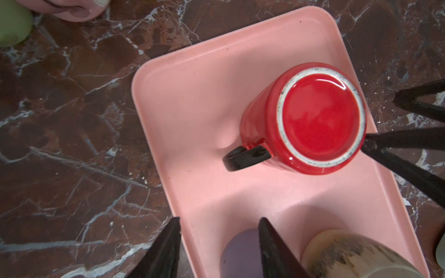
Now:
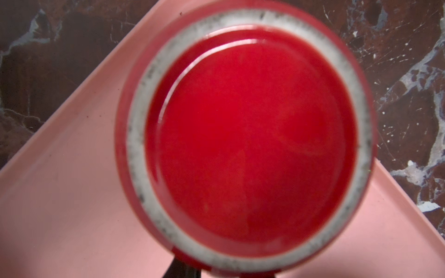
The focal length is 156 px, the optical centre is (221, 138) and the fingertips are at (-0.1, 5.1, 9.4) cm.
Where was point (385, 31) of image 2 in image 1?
[405, 84]
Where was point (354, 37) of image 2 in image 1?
[387, 80]
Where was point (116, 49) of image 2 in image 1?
[259, 24]
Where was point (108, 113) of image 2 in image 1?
[239, 52]
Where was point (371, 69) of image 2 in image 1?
[392, 101]
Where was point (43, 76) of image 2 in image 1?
[211, 16]
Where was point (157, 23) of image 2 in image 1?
[284, 20]
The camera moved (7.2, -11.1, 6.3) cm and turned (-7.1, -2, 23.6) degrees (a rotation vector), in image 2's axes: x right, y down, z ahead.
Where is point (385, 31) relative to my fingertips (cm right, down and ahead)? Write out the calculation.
Same point in image 1: (405, 84)
Lens distortion: small
Without the rotation = (405, 84) rotated by (7.1, 2, -23.6) degrees = (389, -23)
Shift in y = -23 − 31 = -54 px
Pixels from centre = -23 − 138 = -161 px
Depth = (focal length × move down − pixels from centre × move ahead) / shift = (156 × (-11.1) − (-161) × 6.3) / (-54) = (-1731.6 − (-1014.3)) / (-54) = -717.3 / (-54) = 13.3 cm
Right of the camera ≈ 14.0 cm
Down from the camera ≈ -8.6 cm
From the fingertips = (right, down, depth) − fingertips = (14.0, -8.6, 13.3) − (-0.1, 5.1, 9.4) = (14.1, -13.7, 3.9) cm
Between the fingers? no
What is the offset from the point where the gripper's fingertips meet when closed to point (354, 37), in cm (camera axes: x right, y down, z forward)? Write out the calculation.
Same point in image 1: (387, 80)
Lens distortion: small
Without the rotation = (387, 80) rotated by (7.1, 2, -23.6) degrees = (368, -18)
Shift in y = -18 − 37 = -55 px
Pixels from centre = -18 − 138 = -156 px
Depth = (focal length × move down − pixels from centre × move ahead) / shift = (156 × (-11.1) − (-156) × 6.3) / (-55) = (-1731.6 − (-982.8)) / (-55) = -748.8 / (-55) = 13.6 cm
Right of the camera ≈ 11.6 cm
Down from the camera ≈ -8.2 cm
From the fingertips = (right, down, depth) − fingertips = (11.6, -8.2, 13.6) − (-0.1, 5.1, 9.4) = (11.7, -13.3, 4.2) cm
Between the fingers? no
